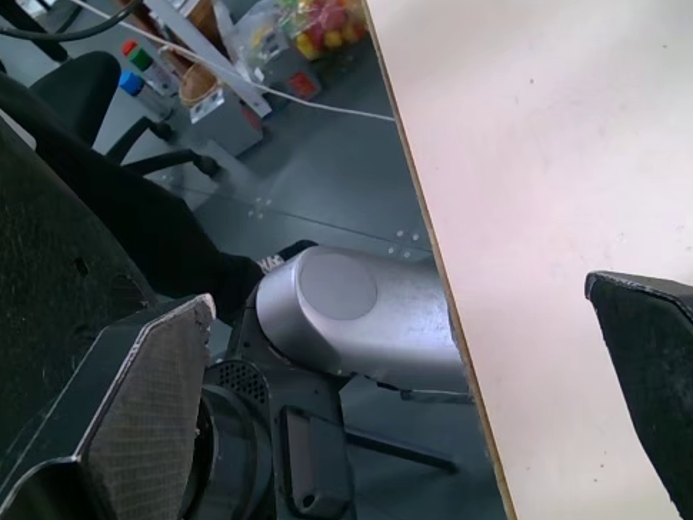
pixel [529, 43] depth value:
23.7 centimeters
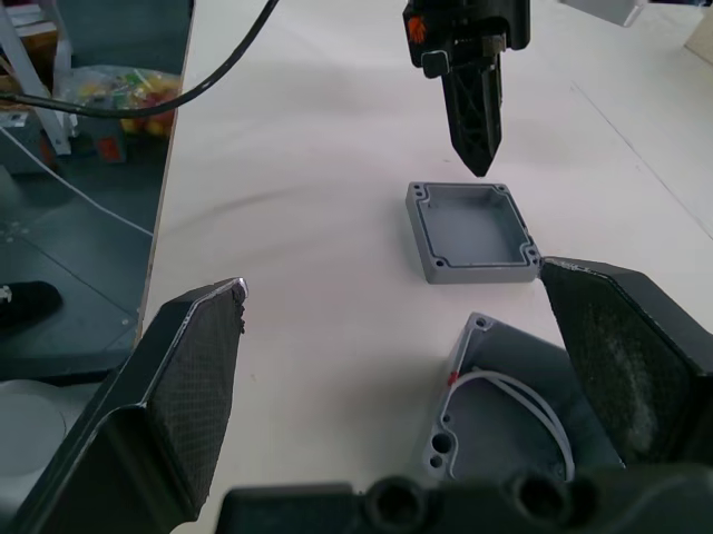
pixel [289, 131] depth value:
33.1 centimeters
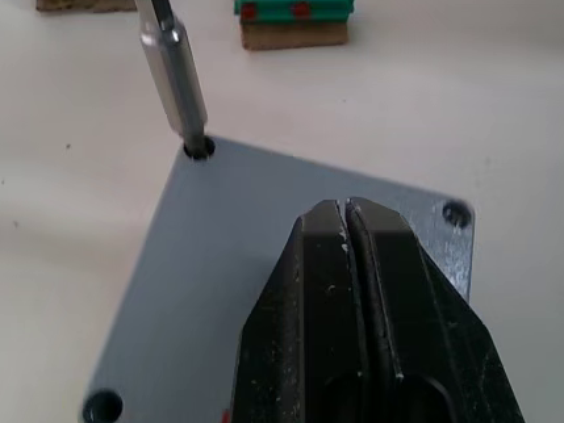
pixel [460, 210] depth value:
12.7 centimeters
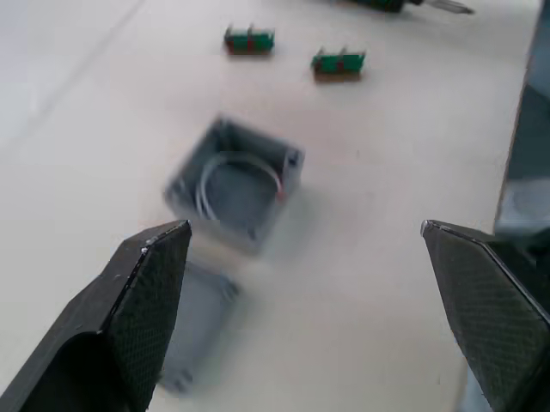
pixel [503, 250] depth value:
7.2 centimeters
